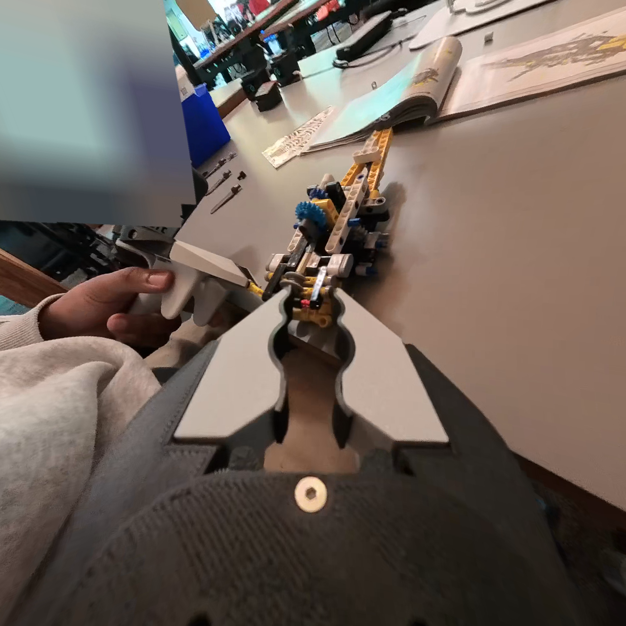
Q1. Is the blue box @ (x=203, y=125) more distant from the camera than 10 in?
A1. yes

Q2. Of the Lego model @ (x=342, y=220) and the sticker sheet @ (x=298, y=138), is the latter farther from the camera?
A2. yes

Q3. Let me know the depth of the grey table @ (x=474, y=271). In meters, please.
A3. about 0.165 m

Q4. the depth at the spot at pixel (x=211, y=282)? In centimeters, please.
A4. about 22.8 cm

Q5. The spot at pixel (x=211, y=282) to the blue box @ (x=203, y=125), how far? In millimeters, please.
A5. about 520 mm

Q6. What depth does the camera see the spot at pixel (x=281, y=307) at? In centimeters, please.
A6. about 11.3 cm

